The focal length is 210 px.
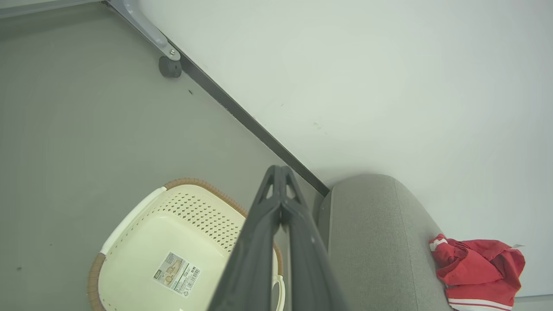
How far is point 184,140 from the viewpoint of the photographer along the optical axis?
59.0 cm

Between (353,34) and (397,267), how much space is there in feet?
1.916

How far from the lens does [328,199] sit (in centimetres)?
81.2

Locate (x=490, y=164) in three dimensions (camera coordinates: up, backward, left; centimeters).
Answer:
(0.3, -65.0, -68.3)

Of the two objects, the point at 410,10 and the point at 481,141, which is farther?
the point at 481,141

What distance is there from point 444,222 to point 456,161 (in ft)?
1.157

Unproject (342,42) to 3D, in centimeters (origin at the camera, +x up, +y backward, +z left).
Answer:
(31.6, -53.3, -16.5)

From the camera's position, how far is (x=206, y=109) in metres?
0.695

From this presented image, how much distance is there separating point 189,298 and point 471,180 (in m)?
0.939

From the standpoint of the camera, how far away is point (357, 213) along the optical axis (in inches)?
26.22

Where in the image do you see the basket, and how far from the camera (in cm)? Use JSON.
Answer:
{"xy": [194, 211], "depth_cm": 47.0}

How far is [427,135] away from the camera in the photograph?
0.644 m

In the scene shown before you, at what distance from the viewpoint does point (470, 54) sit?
18.81 inches

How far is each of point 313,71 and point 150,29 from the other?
1.541 feet

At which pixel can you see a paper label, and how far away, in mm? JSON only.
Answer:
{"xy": [177, 274], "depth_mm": 459}

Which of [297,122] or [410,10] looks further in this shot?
[297,122]

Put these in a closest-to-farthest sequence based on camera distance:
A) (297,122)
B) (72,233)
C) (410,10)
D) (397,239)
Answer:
(72,233)
(410,10)
(397,239)
(297,122)

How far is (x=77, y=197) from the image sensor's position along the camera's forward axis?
0.379 metres

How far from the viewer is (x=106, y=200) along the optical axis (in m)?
0.410
